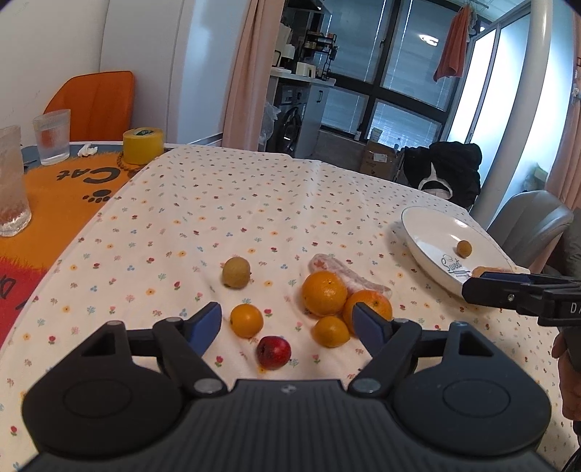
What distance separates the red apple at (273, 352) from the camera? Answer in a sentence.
Seen from the camera, the red apple at (273, 352) lies at a depth of 172 millimetres.
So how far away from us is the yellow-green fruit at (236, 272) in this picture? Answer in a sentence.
The scene depth at the yellow-green fruit at (236, 272) is 228 millimetres.
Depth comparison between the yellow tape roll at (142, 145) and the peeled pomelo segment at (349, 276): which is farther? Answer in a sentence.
Seen from the camera, of the yellow tape roll at (142, 145) and the peeled pomelo segment at (349, 276) the further one is the yellow tape roll.
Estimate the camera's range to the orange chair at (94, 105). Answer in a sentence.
Along the camera's viewing axis, the orange chair at (94, 105) is 738 millimetres out.
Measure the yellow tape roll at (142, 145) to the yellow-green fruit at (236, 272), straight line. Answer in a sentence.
The segment joining the yellow tape roll at (142, 145) and the yellow-green fruit at (236, 272) has a length of 328 millimetres.
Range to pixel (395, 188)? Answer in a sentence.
The scene depth at pixel (395, 188) is 560 millimetres.
